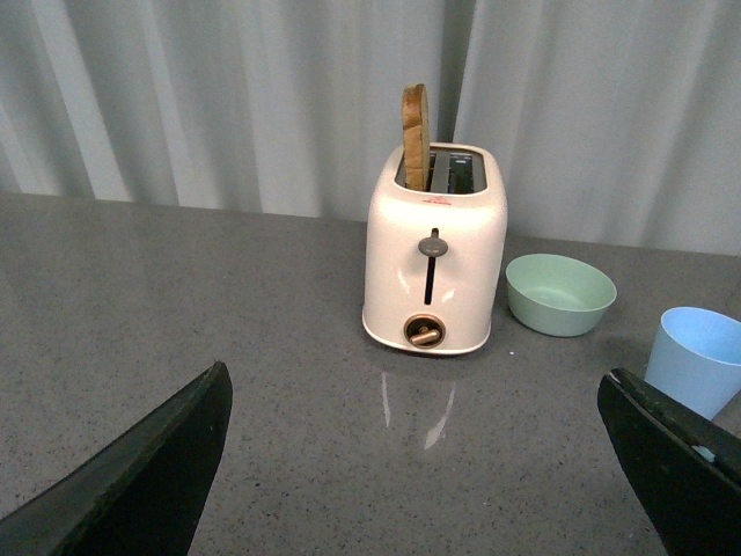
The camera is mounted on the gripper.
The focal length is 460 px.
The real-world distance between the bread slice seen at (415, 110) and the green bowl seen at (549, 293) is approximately 292 mm.
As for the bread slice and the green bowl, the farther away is the green bowl.
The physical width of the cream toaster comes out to 119 mm.
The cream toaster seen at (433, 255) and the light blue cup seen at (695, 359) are 226 mm apart.
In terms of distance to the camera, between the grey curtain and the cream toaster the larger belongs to the grey curtain.
